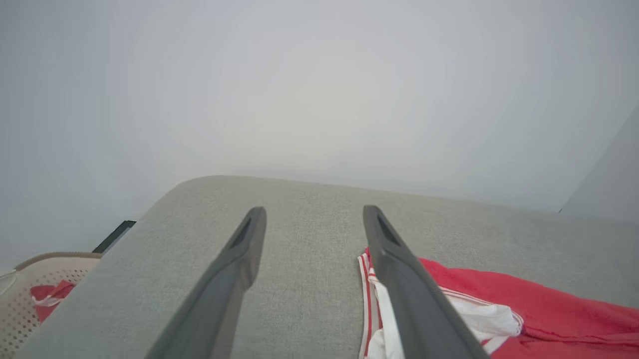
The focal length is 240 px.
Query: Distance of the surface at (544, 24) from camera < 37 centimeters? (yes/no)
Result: no
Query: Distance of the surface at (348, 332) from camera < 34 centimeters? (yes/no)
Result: yes
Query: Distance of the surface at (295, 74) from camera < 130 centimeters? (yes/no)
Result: yes
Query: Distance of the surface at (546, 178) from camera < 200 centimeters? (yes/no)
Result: yes
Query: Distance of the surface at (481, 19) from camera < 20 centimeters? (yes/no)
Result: no
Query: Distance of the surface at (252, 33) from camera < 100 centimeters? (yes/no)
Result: yes
